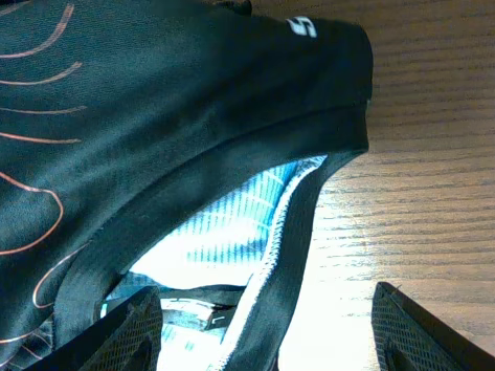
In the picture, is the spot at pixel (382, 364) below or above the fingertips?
Below.
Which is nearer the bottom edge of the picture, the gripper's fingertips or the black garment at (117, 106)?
The gripper's fingertips.
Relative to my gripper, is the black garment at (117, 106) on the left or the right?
Left.
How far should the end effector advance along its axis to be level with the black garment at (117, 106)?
2.0 inches.
